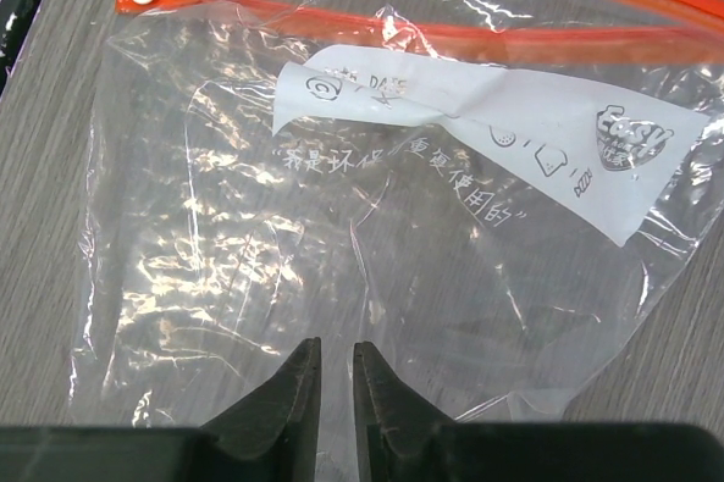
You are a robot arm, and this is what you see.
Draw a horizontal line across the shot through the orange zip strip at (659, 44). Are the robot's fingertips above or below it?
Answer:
The robot's fingertips appear below the orange zip strip at (659, 44) in the shot.
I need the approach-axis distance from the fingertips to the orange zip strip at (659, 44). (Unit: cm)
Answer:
That'd be 15.0 centimeters.
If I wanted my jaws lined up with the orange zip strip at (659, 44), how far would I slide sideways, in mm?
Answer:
Close to 151 millimeters right.
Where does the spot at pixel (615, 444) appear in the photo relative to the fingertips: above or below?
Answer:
In the photo, the spot at pixel (615, 444) is below the fingertips.
